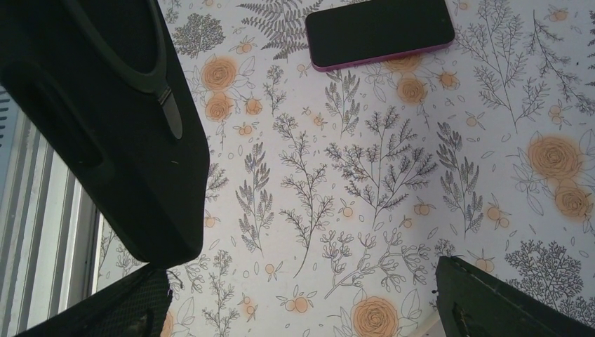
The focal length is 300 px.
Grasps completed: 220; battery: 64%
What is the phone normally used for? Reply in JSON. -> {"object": "phone", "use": "calling and messaging people"}
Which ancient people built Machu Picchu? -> The Inca built Machu Picchu.
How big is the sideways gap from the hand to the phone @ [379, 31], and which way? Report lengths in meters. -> Right: 0.075 meters.
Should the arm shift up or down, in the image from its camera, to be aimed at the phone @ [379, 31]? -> Up.
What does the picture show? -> A black phone with a purple-pink edge lies on a pale surface printed with plants and orange flowers, with a large dark object on the left and dark gripper tips at the bottom.
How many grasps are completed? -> 220 grasps are completed.
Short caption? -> Dark objects over a botanical print
